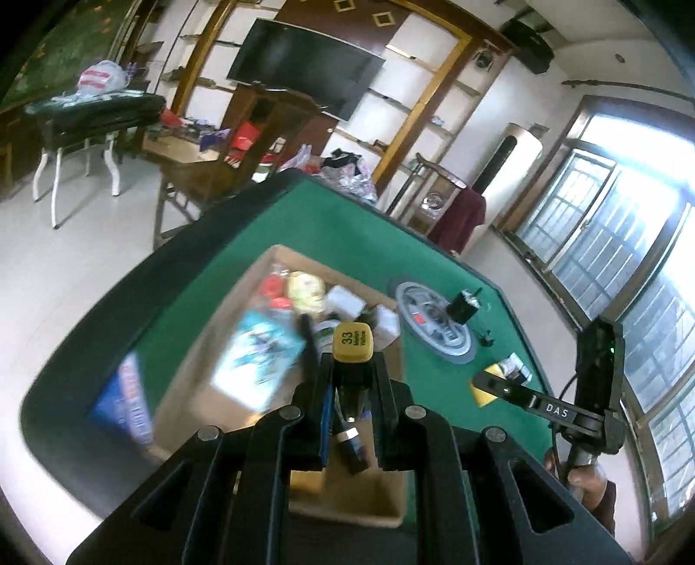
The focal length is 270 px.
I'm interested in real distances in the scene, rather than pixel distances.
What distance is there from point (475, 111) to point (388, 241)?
75.63 inches

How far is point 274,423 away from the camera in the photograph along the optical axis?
0.239ft

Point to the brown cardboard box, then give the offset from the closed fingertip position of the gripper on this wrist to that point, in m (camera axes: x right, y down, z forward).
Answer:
(347,506), offset (0.000, 0.143, 0.043)

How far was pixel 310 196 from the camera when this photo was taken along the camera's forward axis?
0.64m

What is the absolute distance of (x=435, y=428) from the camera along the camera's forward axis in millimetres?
72

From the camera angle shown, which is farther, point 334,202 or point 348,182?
point 348,182

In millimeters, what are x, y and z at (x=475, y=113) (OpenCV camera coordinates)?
(1055, -1505, 1649)

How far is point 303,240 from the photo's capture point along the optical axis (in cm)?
46.1

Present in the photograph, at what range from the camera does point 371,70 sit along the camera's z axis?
4.975 ft

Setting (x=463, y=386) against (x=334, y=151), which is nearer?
(x=463, y=386)

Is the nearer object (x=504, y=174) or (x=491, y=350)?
(x=491, y=350)

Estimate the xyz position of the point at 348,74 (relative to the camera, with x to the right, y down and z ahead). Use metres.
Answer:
(0.001, -1.707, 1.555)

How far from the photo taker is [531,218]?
1814 mm

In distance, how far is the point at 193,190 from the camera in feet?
2.88

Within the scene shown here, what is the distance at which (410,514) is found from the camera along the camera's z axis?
18.9 centimetres

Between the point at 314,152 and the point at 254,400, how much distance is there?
2.26 metres

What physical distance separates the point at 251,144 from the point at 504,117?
2.10 meters

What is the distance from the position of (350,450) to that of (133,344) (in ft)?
0.71
